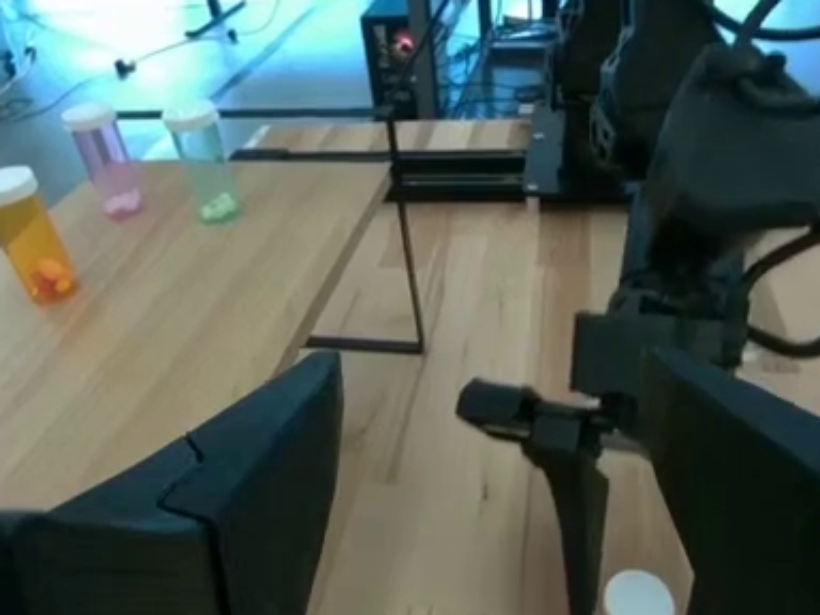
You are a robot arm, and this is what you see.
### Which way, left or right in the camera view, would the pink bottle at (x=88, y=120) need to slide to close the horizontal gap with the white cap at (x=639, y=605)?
Right.

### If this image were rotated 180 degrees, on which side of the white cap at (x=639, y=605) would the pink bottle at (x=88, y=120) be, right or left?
Right.

